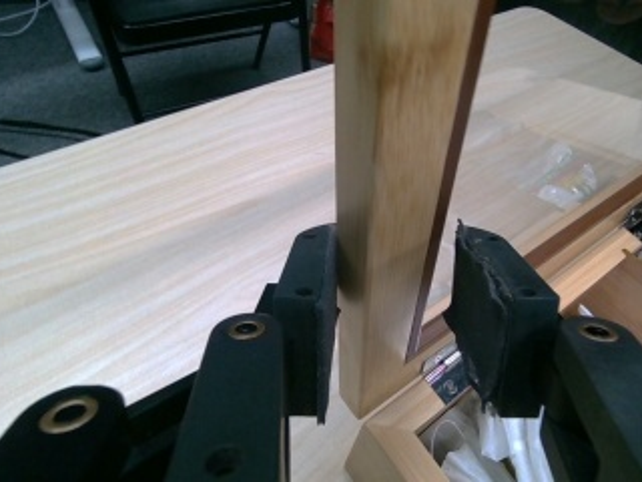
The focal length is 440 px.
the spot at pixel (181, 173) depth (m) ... 0.315
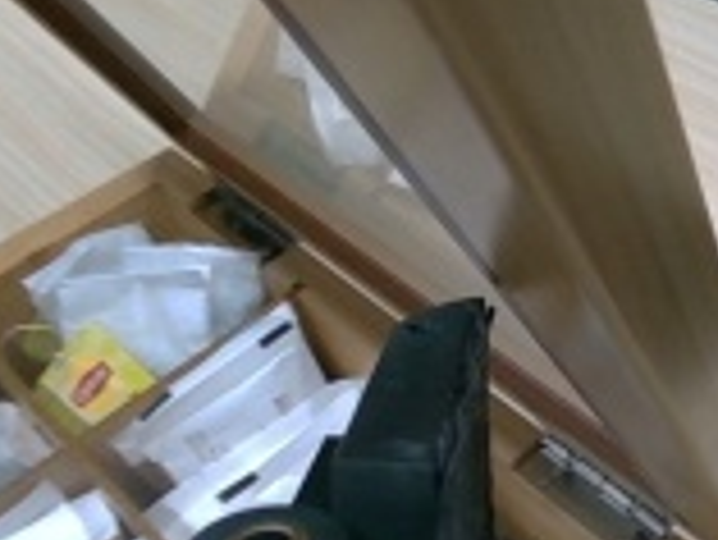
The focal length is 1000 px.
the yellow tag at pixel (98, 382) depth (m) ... 0.288
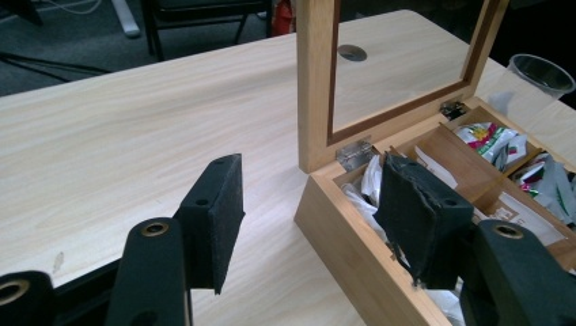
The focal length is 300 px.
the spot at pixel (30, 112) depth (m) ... 0.311
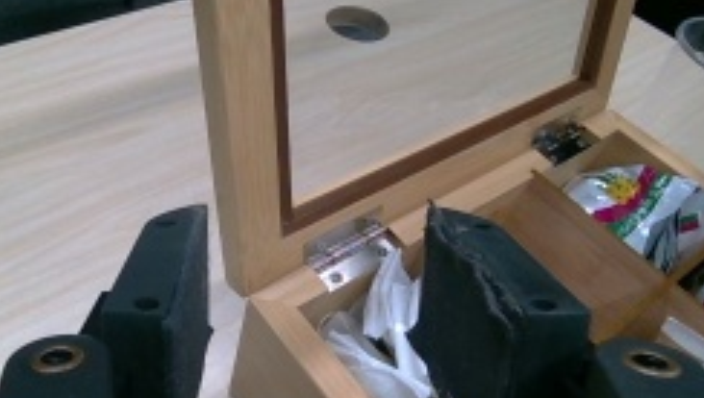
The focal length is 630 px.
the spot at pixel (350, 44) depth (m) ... 0.213
